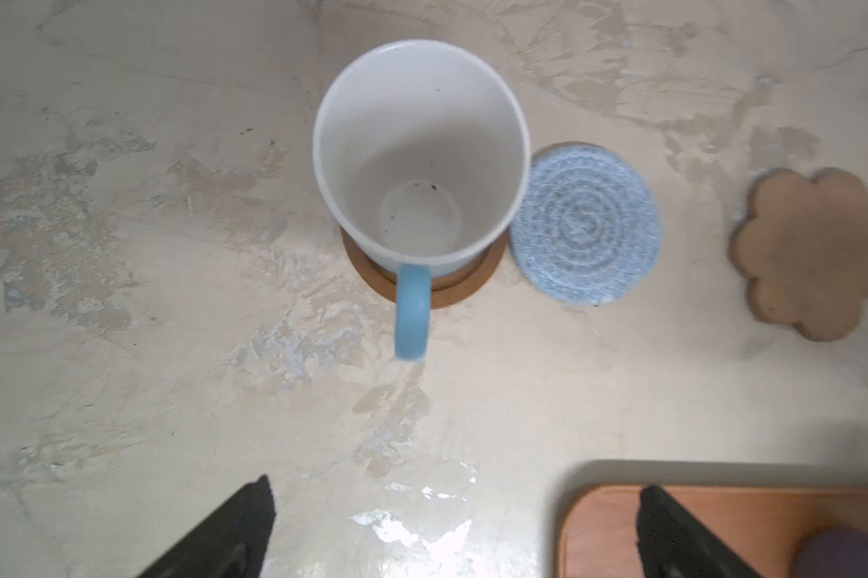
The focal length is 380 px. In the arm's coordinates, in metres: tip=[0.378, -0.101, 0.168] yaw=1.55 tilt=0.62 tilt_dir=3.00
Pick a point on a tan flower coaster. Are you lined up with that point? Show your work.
Tan flower coaster: pixel (813, 250)
Going straight down, the gripper lands at: (427, 413)
Error right in the picture ≈ 0.278 m
Error up in the picture ≈ 0.103 m
Picture right, in the arm's axes = (cos(yaw), sin(yaw)) = (cos(1.55), sin(1.55)) = (0.021, 1.000)
Picture up, in the arm's axes = (-sin(yaw), cos(yaw)) = (-1.000, 0.021)
Move = error right * picture right + error up * picture up = 0.278 * (0.021, 1.000) + 0.103 * (-1.000, 0.021) = (-0.097, 0.280) m
Target = tip + move = (0.378, -0.101) + (-0.097, 0.280) = (0.281, 0.179) m
Length of the move = sqrt((-0.097)^2 + 0.280^2) = 0.296 m
Lined up (within 0.02 m)? 0.296 >= 0.02, so no
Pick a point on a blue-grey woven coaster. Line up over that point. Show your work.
Blue-grey woven coaster: pixel (586, 224)
Going straight down, the gripper lands at: (427, 413)
Error right in the picture ≈ 0.108 m
Error up in the picture ≈ 0.116 m
Picture right, in the arm's axes = (cos(yaw), sin(yaw)) = (cos(1.55), sin(1.55)) = (0.021, 1.000)
Picture up, in the arm's axes = (-sin(yaw), cos(yaw)) = (-1.000, 0.021)
Move = error right * picture right + error up * picture up = 0.108 * (0.021, 1.000) + 0.116 * (-1.000, 0.021) = (-0.114, 0.110) m
Target = tip + move = (0.378, -0.101) + (-0.114, 0.110) = (0.264, 0.009) m
Length of the move = sqrt((-0.114)^2 + 0.110^2) = 0.158 m
Already lined up (within 0.02 m)? 0.158 >= 0.02, so no
